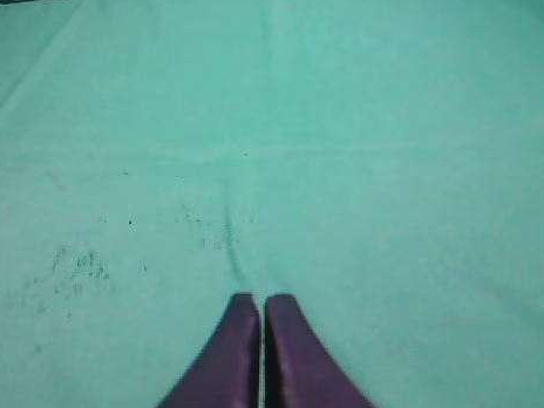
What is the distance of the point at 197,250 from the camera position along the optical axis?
335 millimetres

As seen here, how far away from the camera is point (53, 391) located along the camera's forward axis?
10.95 inches

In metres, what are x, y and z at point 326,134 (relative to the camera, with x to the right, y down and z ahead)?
(0.039, -0.050, 0.406)

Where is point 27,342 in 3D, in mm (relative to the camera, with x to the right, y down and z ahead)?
(-125, 71, 300)

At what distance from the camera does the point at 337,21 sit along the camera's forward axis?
54.2 cm

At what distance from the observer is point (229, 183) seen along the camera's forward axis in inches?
14.86

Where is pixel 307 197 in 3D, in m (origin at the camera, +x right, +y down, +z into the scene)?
(0.022, -0.004, 0.358)

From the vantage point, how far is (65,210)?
0.377 metres

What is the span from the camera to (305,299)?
0.984 ft

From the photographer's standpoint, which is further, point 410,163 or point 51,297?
point 410,163

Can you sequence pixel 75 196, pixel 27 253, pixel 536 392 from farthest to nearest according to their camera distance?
pixel 75 196, pixel 27 253, pixel 536 392

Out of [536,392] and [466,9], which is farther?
[466,9]

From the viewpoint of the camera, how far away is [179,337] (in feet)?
0.957

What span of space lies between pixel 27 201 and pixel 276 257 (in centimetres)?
18.3

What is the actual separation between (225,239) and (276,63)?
213mm

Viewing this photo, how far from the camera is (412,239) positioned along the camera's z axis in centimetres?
32.2

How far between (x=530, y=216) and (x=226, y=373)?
0.931ft

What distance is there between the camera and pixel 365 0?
1.867 feet

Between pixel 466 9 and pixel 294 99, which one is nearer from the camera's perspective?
pixel 294 99

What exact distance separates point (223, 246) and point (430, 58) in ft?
0.829

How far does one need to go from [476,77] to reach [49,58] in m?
0.400

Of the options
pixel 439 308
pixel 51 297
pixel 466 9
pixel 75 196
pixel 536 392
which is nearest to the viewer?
pixel 536 392

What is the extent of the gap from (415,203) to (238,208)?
0.107m
